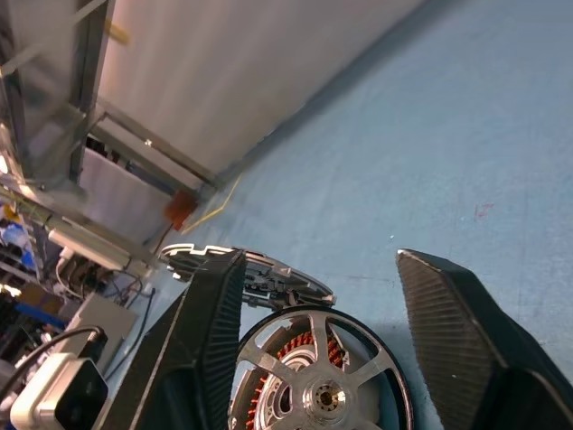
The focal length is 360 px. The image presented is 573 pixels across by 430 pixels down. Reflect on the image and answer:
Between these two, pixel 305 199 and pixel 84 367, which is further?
pixel 305 199

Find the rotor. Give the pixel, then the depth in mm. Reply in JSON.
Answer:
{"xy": [322, 382], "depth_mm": 158}

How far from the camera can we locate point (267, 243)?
474 millimetres

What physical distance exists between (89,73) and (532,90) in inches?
35.95

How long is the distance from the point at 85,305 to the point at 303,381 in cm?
83.5

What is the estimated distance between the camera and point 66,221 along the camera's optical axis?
0.994 meters

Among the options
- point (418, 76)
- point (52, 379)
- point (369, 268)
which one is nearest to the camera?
point (52, 379)

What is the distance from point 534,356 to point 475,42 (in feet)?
1.160

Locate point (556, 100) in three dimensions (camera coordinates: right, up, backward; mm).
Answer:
(161, 68, -213)

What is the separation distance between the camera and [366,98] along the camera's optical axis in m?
0.478

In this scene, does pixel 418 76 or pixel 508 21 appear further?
pixel 418 76

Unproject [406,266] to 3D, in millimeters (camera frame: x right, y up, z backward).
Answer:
(33, -14, -98)

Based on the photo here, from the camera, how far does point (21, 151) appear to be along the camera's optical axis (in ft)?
2.485

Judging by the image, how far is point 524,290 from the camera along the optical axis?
16.3 cm

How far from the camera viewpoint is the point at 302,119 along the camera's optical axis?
2.292 feet

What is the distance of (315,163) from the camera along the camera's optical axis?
0.499 meters

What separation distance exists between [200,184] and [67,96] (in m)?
0.434

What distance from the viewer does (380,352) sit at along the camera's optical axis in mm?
169
